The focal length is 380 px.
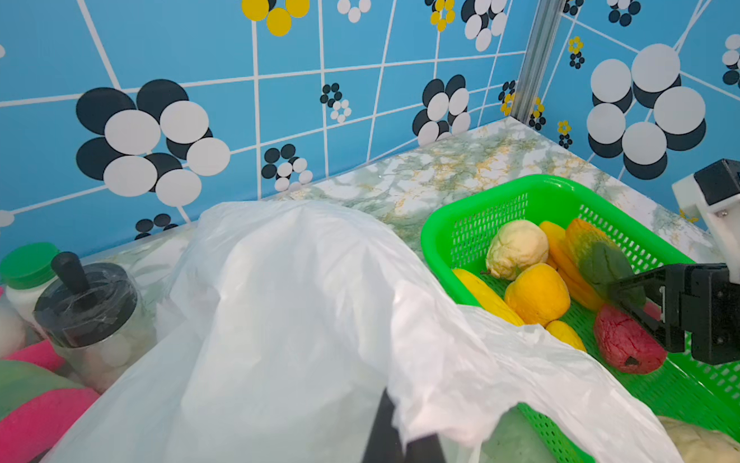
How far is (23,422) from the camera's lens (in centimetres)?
30.5

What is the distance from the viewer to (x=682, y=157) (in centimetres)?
61.1

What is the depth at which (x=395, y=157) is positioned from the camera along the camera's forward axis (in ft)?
2.237

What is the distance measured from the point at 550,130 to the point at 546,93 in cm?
7.7

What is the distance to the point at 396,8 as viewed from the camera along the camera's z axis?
0.550m

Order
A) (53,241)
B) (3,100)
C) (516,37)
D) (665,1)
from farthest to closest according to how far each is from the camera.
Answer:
(516,37)
(665,1)
(53,241)
(3,100)

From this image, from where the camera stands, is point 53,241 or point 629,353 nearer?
point 629,353

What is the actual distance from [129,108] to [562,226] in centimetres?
56.4

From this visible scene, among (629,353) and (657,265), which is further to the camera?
(657,265)

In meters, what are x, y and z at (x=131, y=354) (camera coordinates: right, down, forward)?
(-0.205, 0.097, 0.359)

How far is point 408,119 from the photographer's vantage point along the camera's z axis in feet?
2.280

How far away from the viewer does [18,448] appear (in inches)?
12.02

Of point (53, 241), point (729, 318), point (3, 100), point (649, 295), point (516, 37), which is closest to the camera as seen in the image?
point (729, 318)

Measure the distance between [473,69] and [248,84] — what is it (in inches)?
17.22

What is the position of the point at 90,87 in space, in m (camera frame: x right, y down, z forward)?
(-0.302, -0.149, 0.422)

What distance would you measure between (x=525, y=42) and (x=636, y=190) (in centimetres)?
35.9

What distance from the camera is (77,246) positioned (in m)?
0.515

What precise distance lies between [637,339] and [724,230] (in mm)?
135

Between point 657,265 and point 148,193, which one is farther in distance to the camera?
point 148,193

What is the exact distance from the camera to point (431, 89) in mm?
683

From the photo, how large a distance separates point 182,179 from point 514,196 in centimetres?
45.0

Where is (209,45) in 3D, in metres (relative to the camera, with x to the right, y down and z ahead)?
(-0.193, -0.214, 0.455)

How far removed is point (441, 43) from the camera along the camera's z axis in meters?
0.633
